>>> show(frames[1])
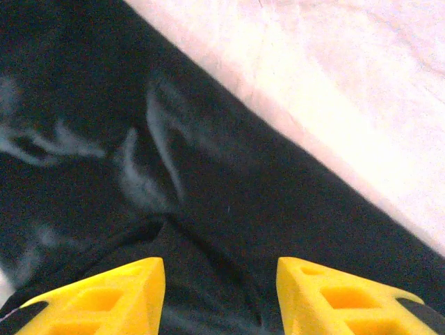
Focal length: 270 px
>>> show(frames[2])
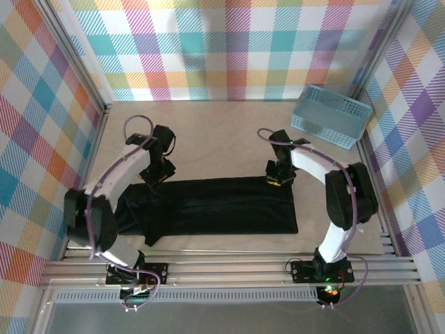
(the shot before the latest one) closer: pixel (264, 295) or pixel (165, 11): pixel (165, 11)
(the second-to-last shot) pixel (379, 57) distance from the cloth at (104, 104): 0.18m
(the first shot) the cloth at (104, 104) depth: 0.17m
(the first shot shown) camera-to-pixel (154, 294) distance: 0.08m
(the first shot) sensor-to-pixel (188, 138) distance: 0.18m
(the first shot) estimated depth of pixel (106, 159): 0.19m
